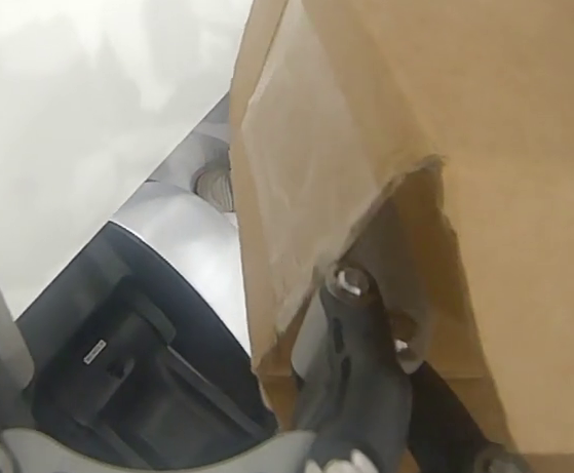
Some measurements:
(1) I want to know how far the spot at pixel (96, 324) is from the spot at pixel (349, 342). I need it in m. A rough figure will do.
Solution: 0.73 m
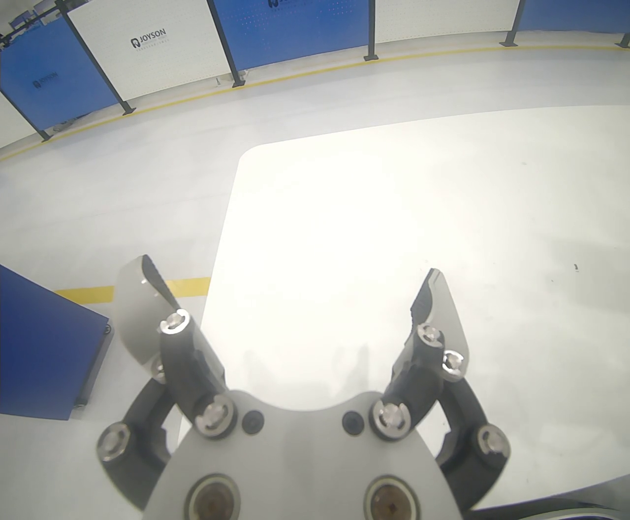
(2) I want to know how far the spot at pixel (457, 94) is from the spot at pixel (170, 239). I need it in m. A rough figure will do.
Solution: 2.46 m
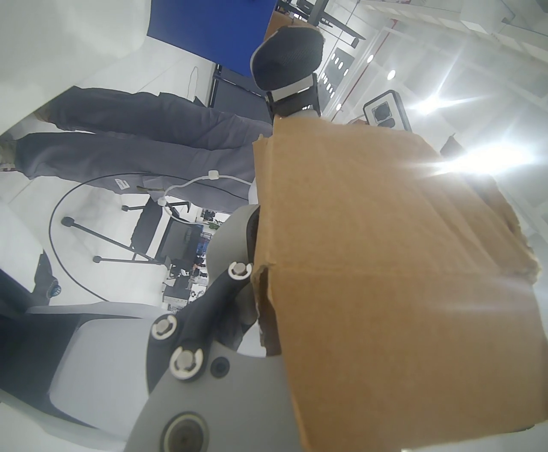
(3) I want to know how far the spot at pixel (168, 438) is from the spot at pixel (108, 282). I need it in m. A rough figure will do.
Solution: 2.41 m
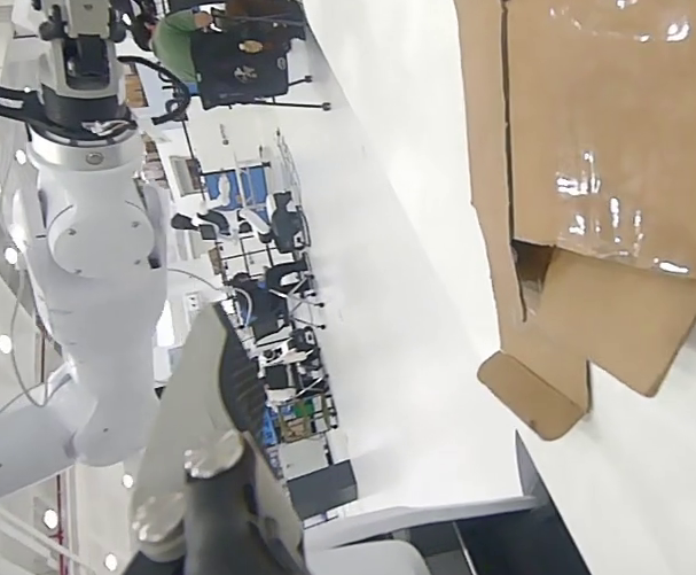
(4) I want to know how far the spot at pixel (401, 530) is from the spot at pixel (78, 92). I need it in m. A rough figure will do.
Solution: 0.55 m
